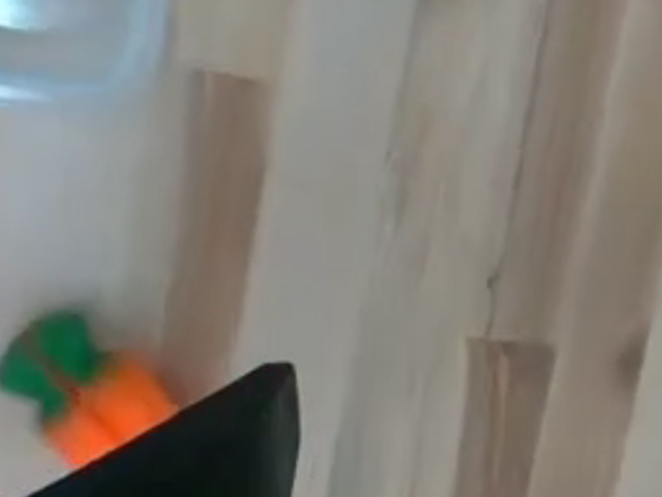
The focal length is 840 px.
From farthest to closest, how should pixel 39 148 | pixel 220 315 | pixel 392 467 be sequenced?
pixel 392 467 > pixel 220 315 > pixel 39 148

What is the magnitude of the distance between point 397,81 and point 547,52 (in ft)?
0.209

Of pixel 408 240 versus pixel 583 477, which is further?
pixel 583 477

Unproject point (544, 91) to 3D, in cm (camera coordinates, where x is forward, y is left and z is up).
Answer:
(33.2, -8.7, 6.4)

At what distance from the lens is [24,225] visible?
0.305 m

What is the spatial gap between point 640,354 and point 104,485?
0.327 meters

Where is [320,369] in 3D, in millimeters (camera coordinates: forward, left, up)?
(333, 3, -48)

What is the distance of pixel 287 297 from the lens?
1.070ft

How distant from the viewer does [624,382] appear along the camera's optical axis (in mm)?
360

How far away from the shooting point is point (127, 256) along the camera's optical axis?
0.313 m

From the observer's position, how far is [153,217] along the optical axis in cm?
31.2

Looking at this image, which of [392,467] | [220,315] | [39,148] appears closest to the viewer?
[39,148]

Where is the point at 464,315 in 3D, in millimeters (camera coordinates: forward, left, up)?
(341, -56, -28)

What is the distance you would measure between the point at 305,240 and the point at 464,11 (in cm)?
10.8

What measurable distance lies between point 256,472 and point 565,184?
276 mm

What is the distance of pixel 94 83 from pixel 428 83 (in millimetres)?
121

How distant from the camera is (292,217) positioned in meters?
0.322

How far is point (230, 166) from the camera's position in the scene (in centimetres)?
31.5

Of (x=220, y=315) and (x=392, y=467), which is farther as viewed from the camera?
(x=392, y=467)

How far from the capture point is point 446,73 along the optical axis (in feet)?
1.062

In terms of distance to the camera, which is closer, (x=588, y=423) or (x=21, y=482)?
(x=21, y=482)

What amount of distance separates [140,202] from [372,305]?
0.312ft

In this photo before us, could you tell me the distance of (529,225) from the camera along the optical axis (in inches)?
13.38
